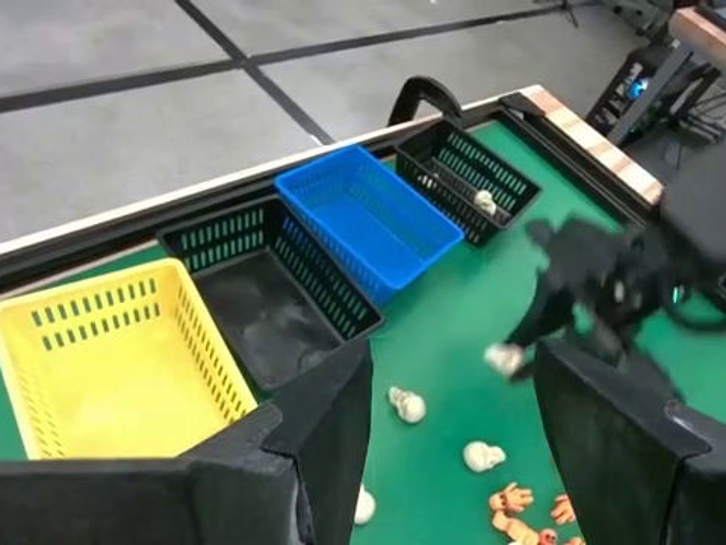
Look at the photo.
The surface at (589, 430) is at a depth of 3.0 inches.
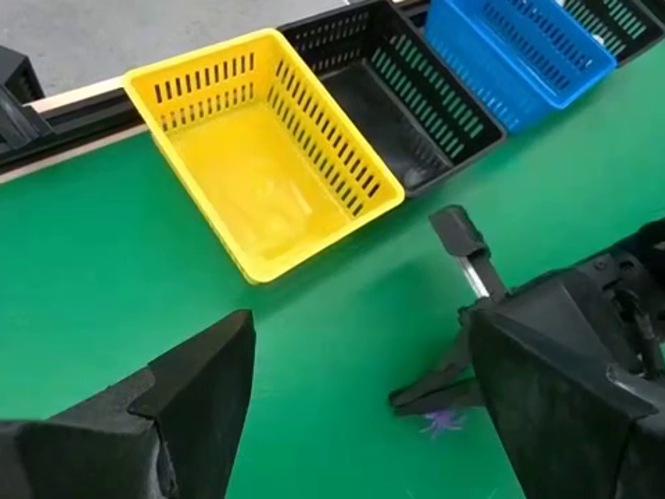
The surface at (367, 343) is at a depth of 11.6 inches.
